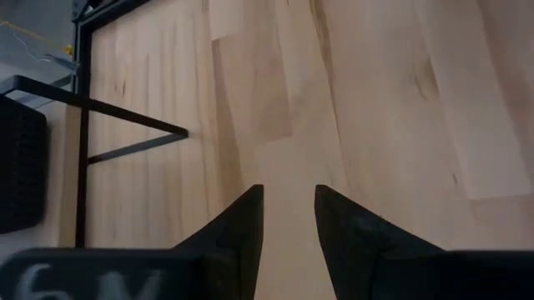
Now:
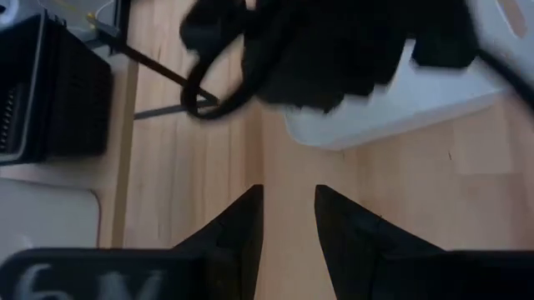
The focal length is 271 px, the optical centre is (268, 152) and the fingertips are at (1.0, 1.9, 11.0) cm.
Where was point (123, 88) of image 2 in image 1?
[62, 139]
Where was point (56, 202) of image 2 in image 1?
out of view
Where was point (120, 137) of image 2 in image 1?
[58, 197]
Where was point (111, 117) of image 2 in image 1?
[47, 175]
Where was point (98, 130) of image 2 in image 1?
[29, 194]
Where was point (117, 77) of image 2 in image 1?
[54, 129]
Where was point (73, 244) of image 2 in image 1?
out of view
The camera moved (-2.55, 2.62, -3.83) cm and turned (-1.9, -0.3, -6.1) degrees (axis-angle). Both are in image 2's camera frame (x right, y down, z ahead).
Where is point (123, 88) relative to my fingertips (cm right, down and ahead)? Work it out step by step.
Same point in image 1: (62, 139)
Lens distortion: small
With the camera's turn undone = (62, 139) rotated by (1.9, 0.3, 6.1) degrees = (67, 108)
Parallax in x = 67 - 123 = -56 px
Pixels from centre = 67 - 268 = -201 px
Depth = (focal length * move right - pixels from centre * move ahead) / parallax = (271 * (-2.55) - (-201) * (-3.83)) / (-56) = (-691.05 - 769.83) / (-56) = -1460.88 / (-56) = 26.1 cm
Right of the camera = (x - centre x) * depth / focal length = (123 - 268) * 26.1 / 271 = -14.0 cm
Down from the camera = (y - centre y) * depth / focal length = (88 - 152) * 26.1 / 271 = -6.2 cm
From the fingertips = (right, down, depth) - fingertips = (-14.0, -6.2, 26.1) - (1.0, 1.9, 11.0) = (-15.0, -8.1, 15.1) cm
Between the fingers? no
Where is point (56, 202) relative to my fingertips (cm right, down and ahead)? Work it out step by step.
Same point in image 1: out of view, so can't triangulate
Estimated depth: about 19.5 cm
Right of the camera: about -15.5 cm
Down from the camera: about 3.7 cm
From the fingertips = (right, down, depth) - fingertips = (-15.5, 3.7, 19.5) - (1.0, 1.9, 11.0) = (-16.5, 1.8, 8.5) cm
Between the fingers? no
